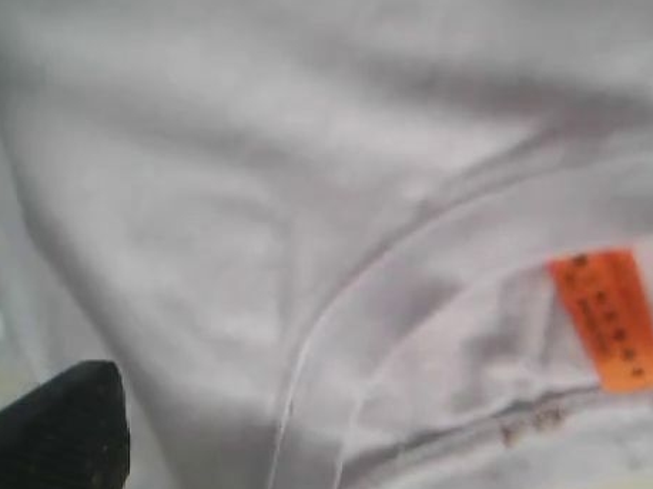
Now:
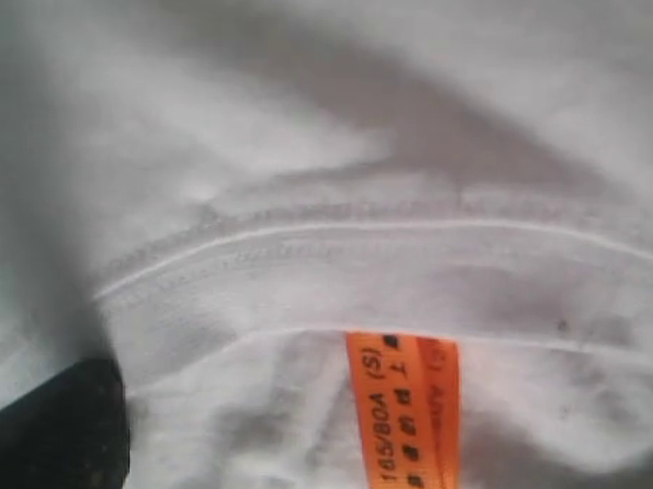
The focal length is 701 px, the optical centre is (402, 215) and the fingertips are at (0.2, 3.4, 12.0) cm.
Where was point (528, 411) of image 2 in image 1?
out of view
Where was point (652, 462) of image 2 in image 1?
out of view
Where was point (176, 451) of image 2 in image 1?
[441, 374]
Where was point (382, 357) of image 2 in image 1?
[578, 273]
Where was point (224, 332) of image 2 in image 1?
[456, 284]
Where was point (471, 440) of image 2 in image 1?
out of view
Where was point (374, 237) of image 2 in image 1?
[548, 189]
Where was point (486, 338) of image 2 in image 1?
[652, 239]
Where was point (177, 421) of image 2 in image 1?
[438, 352]
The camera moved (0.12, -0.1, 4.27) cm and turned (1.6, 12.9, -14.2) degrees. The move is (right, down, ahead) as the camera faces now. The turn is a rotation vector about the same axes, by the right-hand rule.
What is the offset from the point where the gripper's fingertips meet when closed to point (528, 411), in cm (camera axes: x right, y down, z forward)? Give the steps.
Match in image 1: out of view, so can't triangulate
Depth by eye ≈ 11.3 cm
Right of the camera = (x − centre x) × depth / focal length = (528 − 402) × 11.3 / 701 = 2.0 cm
Down from the camera = (y − centre y) × depth / focal length = (411 − 215) × 11.3 / 701 = 3.2 cm
From the fingertips = (right, down, depth) − fingertips = (2.0, 3.2, 11.3) − (0.2, 3.4, 12.0) = (1.8, -0.2, -0.7) cm
Between the fingers? yes
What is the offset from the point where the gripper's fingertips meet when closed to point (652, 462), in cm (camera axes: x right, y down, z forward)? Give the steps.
Match in image 1: out of view, so can't triangulate
Depth by eye ≈ 11.6 cm
Right of the camera = (x − centre x) × depth / focal length = (652 − 402) × 11.6 / 701 = 4.1 cm
Down from the camera = (y − centre y) × depth / focal length = (462 − 215) × 11.6 / 701 = 4.1 cm
From the fingertips = (right, down, depth) − fingertips = (4.1, 4.1, 11.6) − (0.2, 3.4, 12.0) = (3.9, 0.7, -0.4) cm
Between the fingers? maybe
